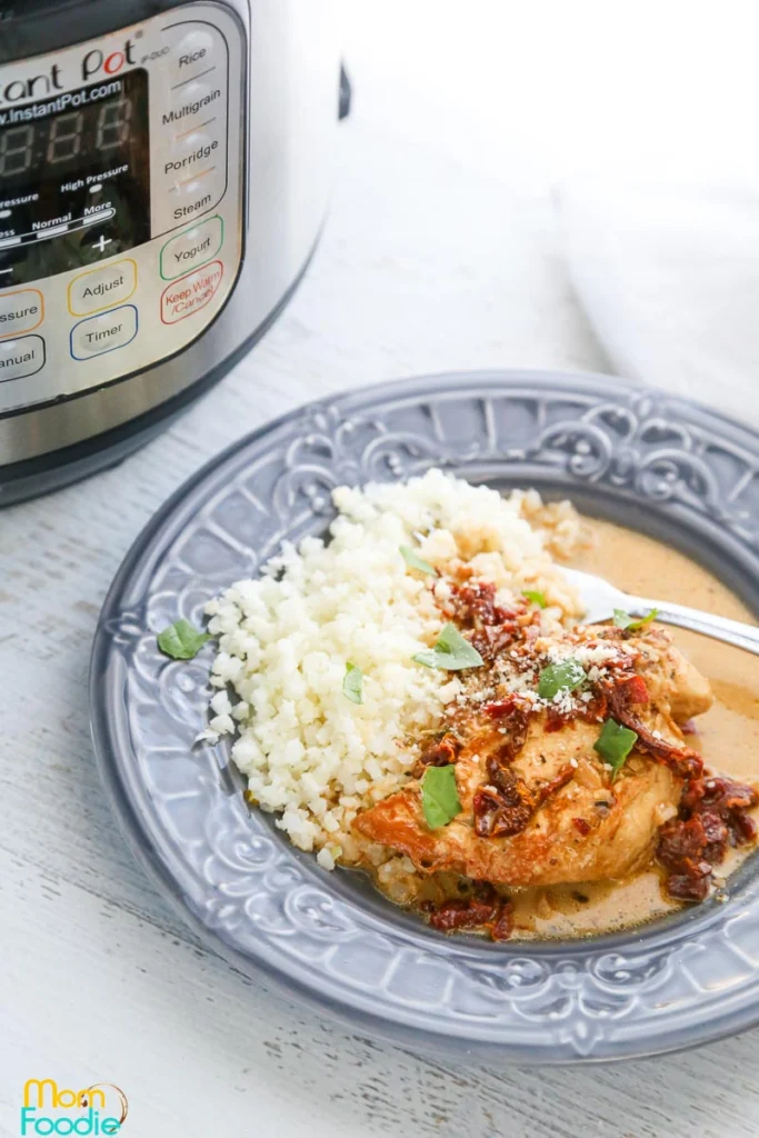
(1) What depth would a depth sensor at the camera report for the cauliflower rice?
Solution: 755 millimetres or so.
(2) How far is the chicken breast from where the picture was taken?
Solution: About 719 millimetres from the camera.
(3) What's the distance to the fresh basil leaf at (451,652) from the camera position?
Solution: Approximately 753 millimetres.
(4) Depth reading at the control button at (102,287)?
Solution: 734 millimetres.
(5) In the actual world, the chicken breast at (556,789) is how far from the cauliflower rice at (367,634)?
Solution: Looks like 92 millimetres.
